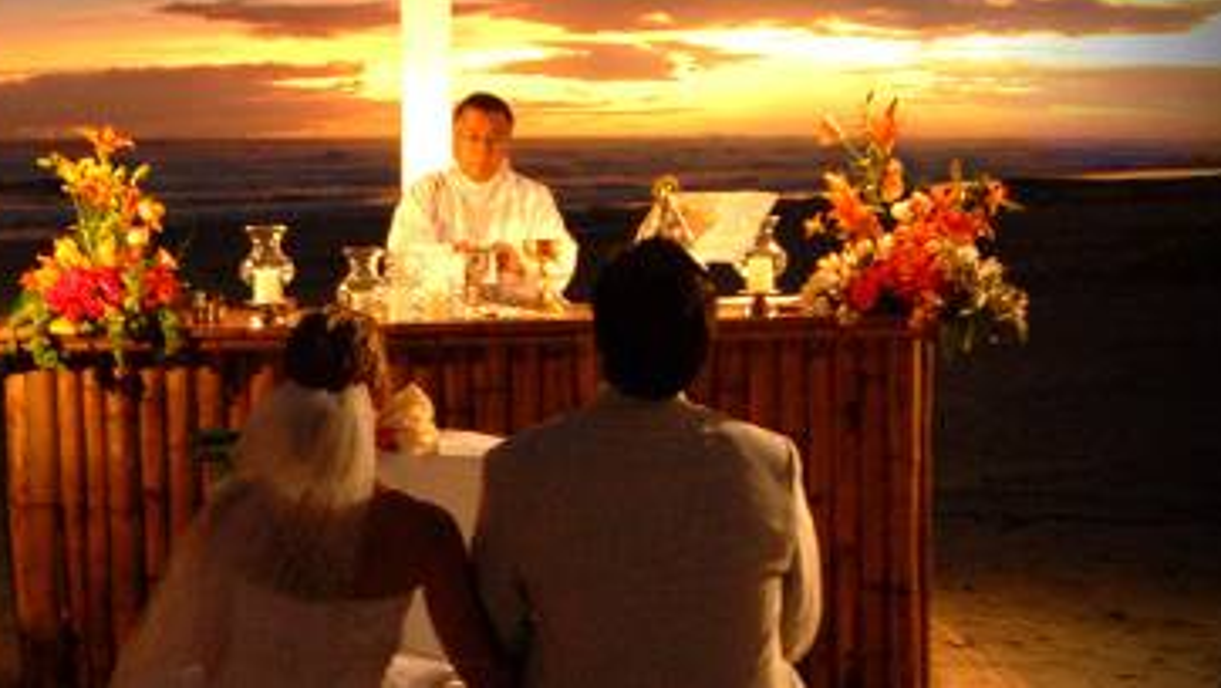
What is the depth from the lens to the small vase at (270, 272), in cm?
733.2
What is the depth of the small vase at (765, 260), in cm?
744.9
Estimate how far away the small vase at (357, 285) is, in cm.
718.8
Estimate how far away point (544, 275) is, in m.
7.67
